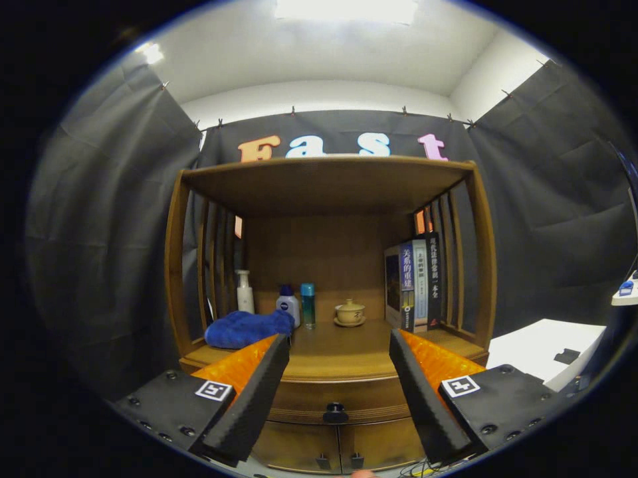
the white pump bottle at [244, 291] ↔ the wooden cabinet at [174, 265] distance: 271 mm
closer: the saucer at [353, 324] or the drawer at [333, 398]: The drawer
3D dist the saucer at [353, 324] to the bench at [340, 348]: 160 mm
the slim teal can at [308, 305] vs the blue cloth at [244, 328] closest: The blue cloth
